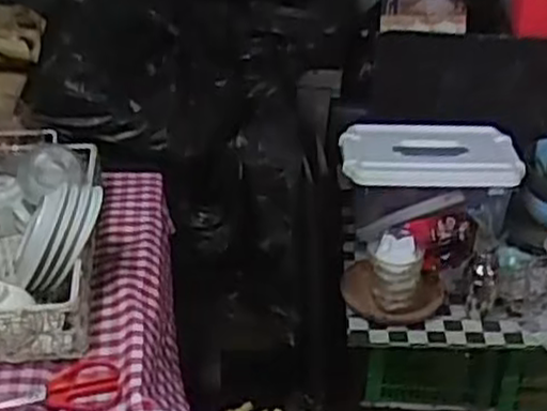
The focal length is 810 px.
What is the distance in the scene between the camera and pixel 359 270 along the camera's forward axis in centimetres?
164.1

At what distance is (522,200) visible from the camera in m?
1.743

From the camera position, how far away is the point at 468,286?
61.56 inches

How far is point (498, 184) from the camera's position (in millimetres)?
1717

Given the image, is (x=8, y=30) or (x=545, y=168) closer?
(x=8, y=30)

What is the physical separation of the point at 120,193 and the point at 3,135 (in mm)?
181

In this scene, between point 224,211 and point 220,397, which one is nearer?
point 224,211

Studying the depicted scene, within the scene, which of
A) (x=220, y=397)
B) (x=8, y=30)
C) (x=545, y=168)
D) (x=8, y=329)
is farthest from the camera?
(x=545, y=168)

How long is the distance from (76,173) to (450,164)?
0.884 meters

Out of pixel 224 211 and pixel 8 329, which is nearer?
pixel 8 329

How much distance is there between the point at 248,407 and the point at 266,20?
2.728 ft

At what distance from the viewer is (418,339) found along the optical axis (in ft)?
5.019

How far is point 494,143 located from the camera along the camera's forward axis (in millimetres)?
1810

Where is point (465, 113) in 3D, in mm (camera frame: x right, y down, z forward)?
(442, -210, 1842)

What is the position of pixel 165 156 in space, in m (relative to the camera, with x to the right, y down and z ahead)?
(-0.174, -0.078, 1.328)

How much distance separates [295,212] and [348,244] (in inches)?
17.81

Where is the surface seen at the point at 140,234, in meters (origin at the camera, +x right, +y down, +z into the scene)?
(-0.190, 0.043, 1.179)

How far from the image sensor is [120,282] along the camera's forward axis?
1.071 metres

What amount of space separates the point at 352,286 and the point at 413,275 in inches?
6.00

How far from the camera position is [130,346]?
96.1 cm

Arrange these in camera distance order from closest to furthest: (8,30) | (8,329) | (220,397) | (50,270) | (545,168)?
1. (8,329)
2. (50,270)
3. (8,30)
4. (220,397)
5. (545,168)

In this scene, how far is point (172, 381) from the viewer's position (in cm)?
101.5

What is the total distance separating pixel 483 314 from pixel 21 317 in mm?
973
